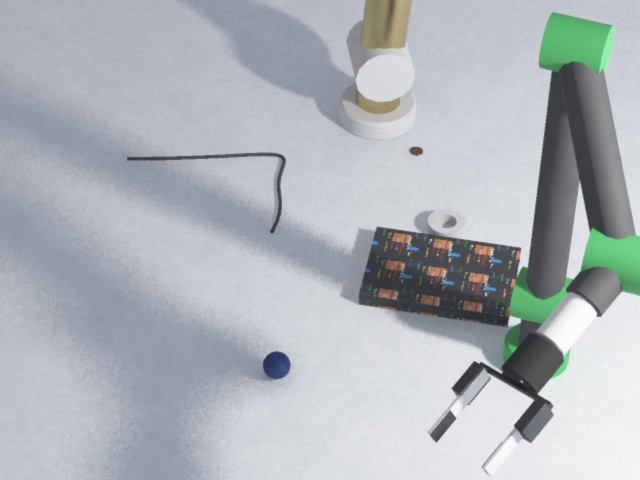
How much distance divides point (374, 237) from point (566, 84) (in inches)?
24.66

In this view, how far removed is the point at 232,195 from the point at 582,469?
749 millimetres

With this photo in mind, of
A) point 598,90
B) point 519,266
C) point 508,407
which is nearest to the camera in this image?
point 598,90

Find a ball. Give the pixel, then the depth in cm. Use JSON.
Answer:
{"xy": [276, 365], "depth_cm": 299.5}

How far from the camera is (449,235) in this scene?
3.238 m

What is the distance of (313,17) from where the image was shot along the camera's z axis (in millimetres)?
3673

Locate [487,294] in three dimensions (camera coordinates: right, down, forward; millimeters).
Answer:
(247, 80, 3131)

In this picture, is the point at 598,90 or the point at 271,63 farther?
the point at 271,63

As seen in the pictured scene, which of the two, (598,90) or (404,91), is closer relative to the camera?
(598,90)

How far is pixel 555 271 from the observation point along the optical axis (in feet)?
9.560

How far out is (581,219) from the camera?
10.814ft

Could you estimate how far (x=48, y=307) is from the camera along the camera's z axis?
10.237 ft

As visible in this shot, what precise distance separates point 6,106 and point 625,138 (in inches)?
39.77

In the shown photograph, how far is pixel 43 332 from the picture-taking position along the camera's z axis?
308.1cm

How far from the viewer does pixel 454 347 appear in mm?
3079

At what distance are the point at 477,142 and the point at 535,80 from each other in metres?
0.198

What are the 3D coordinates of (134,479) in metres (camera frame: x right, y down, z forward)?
(-0.251, 0.324, 2.875)

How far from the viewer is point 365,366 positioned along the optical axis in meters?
3.046
